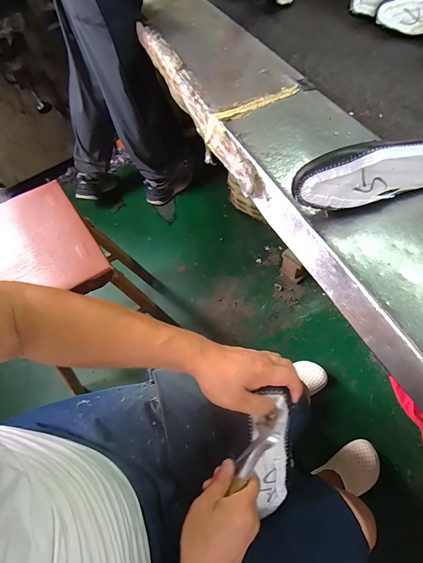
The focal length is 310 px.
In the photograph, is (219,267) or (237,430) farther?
(219,267)

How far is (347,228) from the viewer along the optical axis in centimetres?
43.5

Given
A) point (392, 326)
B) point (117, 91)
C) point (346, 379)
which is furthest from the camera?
point (117, 91)

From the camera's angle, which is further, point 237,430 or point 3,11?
point 3,11

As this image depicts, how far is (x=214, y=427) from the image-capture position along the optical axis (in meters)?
0.43

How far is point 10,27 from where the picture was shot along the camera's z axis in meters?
1.10

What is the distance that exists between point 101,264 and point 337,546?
2.095 ft

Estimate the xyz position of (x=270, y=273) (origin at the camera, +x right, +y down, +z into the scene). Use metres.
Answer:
(0.244, -0.027, 1.233)

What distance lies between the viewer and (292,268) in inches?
45.44

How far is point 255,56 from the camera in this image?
765 mm

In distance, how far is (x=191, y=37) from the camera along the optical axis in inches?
33.33

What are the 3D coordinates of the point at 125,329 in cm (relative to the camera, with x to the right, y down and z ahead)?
(-9.5, 5.5, 34.8)

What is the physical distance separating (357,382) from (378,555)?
444 millimetres

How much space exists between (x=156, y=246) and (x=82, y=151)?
1.625 feet

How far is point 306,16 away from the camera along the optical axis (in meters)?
0.99

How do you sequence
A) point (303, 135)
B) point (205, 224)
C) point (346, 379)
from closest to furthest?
point (303, 135)
point (346, 379)
point (205, 224)

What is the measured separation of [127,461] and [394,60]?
1048 mm

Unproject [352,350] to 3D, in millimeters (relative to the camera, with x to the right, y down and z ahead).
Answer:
(489, 243, 1012)

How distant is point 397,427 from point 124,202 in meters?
1.43

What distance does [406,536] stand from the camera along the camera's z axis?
2.412 ft

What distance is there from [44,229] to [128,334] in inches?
22.16

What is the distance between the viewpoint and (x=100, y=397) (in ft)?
1.52

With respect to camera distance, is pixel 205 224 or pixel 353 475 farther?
pixel 205 224
